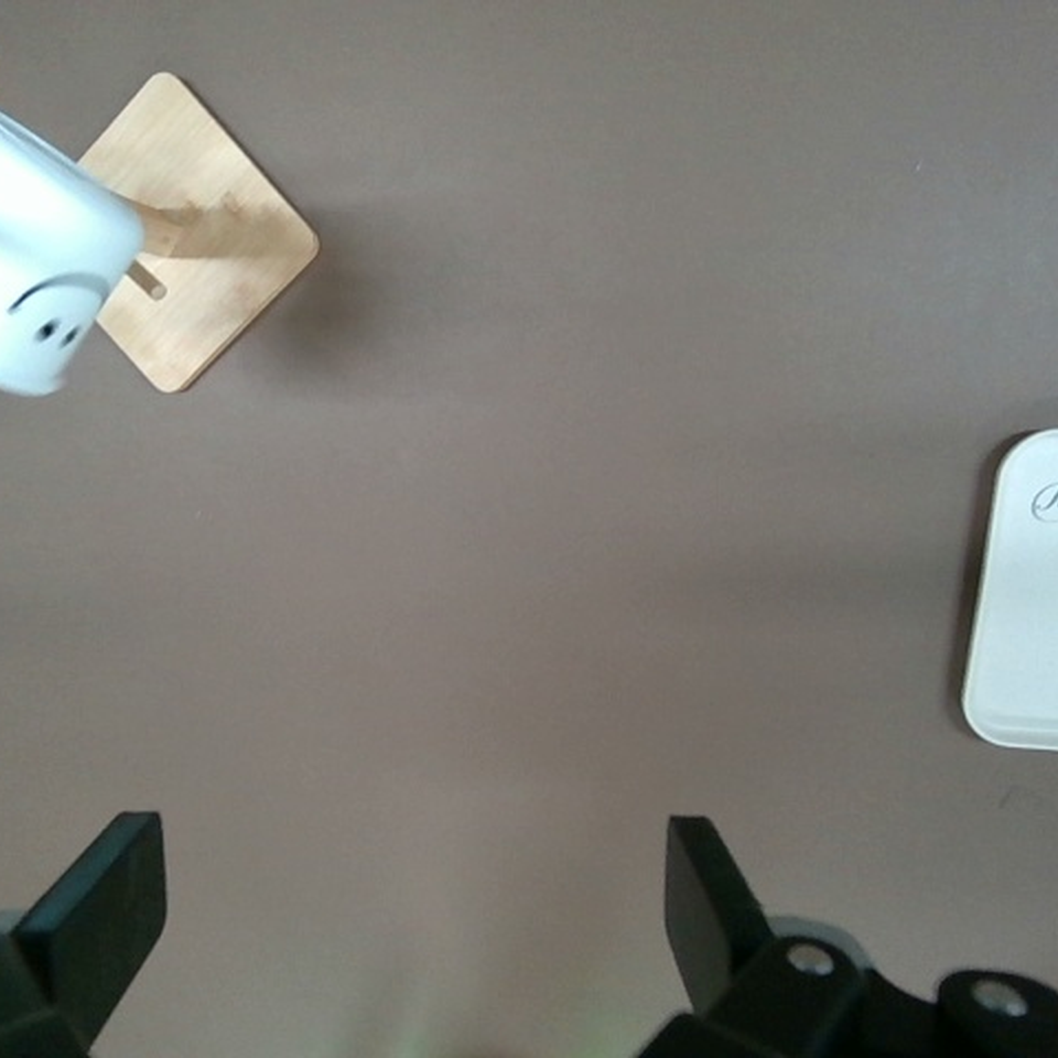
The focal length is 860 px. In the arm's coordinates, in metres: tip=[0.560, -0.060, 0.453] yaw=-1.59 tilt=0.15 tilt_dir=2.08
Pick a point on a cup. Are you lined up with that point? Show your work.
Cup: pixel (38, 241)
Where the gripper would land: (538, 520)
Offset right in the image ≈ -0.173 m
Offset up in the image ≈ 0.151 m
Image right, in the arm's axes = (cos(yaw), sin(yaw)) = (cos(-1.59), sin(-1.59)) = (-0.019, -1.000)
Image up, in the arm's axes = (-sin(yaw), cos(yaw)) = (1.000, -0.019)
Move = offset right × image right + offset up × image up = -0.173 × (-0.019, -1.000) + 0.151 × (1.000, -0.019) = (0.154, 0.170) m
New position = tip + move = (0.560, -0.060) + (0.154, 0.170) = (0.714, 0.110) m
Length of the move = √(0.154² + 0.170²) = 0.229 m
Lined up (within 0.02 m)? 0.229 ≥ 0.02, so no
